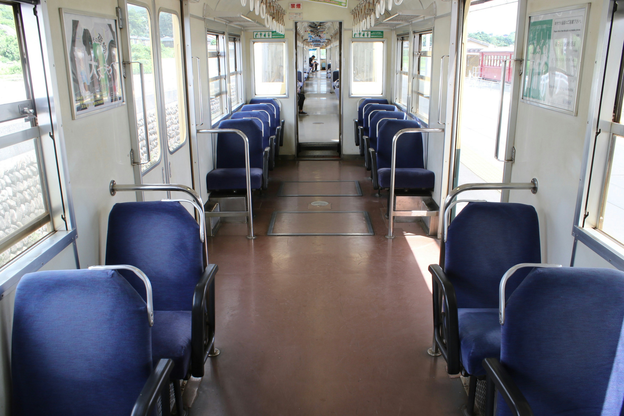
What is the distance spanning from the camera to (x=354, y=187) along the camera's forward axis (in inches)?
278

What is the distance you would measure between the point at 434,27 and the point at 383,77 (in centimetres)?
350

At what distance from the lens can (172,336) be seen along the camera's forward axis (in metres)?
2.30

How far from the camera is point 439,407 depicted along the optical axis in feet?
8.28

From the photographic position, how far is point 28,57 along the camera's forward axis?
2.17 m

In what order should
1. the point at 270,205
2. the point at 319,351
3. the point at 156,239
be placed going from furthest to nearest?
the point at 270,205 → the point at 319,351 → the point at 156,239

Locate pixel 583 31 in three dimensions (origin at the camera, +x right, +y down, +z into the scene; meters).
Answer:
(1.36, -0.89, 2.43)

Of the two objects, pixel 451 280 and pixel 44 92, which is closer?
pixel 44 92

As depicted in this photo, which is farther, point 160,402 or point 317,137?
point 317,137

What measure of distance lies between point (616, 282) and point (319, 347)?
1853 millimetres

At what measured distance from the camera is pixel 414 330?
3.27 m

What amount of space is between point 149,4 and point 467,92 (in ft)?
9.61

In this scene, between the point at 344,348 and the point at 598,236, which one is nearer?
the point at 598,236

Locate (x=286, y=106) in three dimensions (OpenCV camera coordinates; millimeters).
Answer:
(-469, -1891, 9000)

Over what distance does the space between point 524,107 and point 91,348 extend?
2.88 metres

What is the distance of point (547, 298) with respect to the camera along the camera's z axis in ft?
5.47

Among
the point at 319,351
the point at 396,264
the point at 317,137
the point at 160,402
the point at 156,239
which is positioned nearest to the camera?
the point at 160,402

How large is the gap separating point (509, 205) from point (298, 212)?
355 cm

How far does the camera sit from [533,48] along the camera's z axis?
3053 millimetres

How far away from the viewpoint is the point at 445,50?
5.14 meters

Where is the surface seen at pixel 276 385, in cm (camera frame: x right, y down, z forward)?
(-20, 99, 271)

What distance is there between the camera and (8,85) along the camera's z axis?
2.04m

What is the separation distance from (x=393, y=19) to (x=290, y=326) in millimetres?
5088
